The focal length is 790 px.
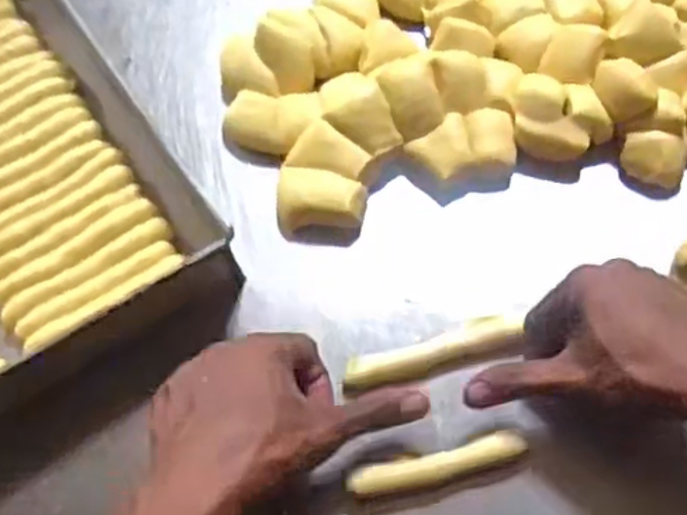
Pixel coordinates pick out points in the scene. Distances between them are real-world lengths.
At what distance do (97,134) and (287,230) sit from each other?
0.491 ft

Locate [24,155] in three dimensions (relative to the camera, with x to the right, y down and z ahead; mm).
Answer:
(-205, -67, 568)

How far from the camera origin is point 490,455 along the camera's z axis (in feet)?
1.423

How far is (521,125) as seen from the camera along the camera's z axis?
526 mm

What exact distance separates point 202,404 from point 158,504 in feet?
0.183

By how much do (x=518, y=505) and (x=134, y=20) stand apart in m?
0.447

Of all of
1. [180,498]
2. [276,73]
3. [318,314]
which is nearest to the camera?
[180,498]

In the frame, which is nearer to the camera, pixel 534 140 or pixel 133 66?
pixel 534 140

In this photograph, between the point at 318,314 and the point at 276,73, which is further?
the point at 276,73

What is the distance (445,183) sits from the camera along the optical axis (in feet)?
1.730

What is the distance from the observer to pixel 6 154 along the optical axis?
1.865ft

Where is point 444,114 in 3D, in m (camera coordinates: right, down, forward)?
(0.071, -0.098, 0.539)

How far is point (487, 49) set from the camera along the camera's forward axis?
57.1cm

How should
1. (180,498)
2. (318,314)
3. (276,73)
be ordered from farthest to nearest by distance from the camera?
(276,73), (318,314), (180,498)

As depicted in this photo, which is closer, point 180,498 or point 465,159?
point 180,498

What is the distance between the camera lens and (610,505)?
0.431 m

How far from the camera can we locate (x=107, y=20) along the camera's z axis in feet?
2.047

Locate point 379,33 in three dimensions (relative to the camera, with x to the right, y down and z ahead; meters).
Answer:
(0.029, -0.162, 0.579)

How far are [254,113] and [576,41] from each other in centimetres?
22.9

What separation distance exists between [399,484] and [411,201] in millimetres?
195

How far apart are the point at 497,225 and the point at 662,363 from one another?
17.8 cm

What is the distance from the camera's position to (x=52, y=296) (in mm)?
519

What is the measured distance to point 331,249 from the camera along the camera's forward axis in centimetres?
52.8
